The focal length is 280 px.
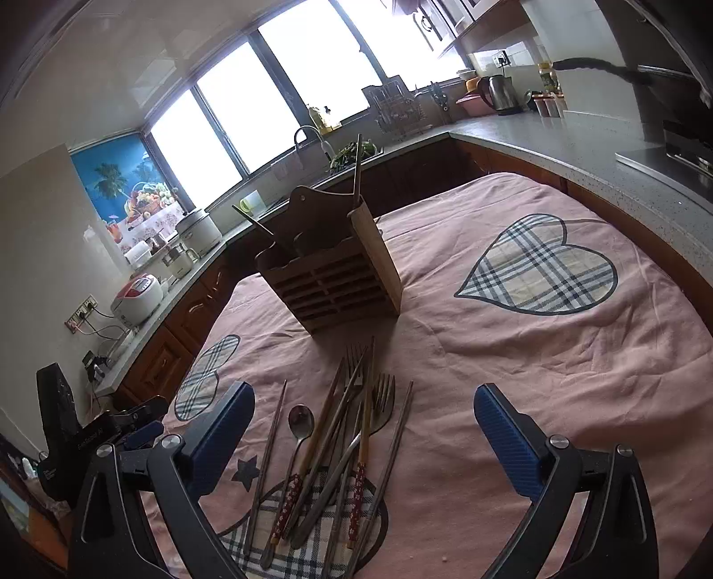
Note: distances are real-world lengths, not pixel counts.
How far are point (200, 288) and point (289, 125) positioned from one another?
54.88 inches

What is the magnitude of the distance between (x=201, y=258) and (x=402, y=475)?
1.783 meters

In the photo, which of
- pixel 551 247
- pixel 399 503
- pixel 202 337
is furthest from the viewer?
pixel 202 337

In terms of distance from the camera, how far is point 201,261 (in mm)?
1455

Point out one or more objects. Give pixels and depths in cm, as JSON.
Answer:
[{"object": "wooden holder", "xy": [332, 285], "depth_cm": 32.7}, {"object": "worktop", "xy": [557, 356], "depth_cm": 18.8}, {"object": "utensils", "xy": [348, 455], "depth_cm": 21.3}]

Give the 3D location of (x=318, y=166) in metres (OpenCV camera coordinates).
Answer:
(-0.303, -0.955, 1.702)

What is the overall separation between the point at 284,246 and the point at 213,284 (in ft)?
4.012

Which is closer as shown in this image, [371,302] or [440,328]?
[440,328]

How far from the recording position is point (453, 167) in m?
1.175

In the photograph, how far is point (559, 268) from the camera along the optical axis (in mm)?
247

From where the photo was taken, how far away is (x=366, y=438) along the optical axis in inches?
8.70

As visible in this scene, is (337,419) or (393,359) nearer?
(337,419)

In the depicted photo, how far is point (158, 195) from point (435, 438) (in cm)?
261.9

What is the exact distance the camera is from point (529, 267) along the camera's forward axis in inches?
10.97

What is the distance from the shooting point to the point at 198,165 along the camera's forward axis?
6.165ft

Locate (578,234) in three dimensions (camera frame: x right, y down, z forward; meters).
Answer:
(0.278, -0.092, 0.264)

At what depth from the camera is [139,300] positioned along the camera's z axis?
1.021 meters

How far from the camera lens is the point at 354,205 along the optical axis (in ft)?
1.018
